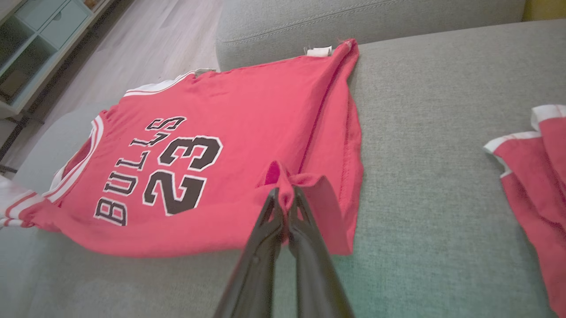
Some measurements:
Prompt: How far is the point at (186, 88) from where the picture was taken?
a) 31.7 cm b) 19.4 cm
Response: a

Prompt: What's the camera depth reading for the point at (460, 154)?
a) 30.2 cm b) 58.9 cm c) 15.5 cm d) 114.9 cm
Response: c

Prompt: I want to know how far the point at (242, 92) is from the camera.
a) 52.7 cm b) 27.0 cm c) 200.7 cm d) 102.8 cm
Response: b

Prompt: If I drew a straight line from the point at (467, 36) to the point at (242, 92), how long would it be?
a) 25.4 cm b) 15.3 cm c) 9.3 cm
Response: a

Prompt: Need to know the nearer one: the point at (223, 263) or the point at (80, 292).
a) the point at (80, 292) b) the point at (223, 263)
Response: b

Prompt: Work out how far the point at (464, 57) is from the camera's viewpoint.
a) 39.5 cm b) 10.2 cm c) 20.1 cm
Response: c

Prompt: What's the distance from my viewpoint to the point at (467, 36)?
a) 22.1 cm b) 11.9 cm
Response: a

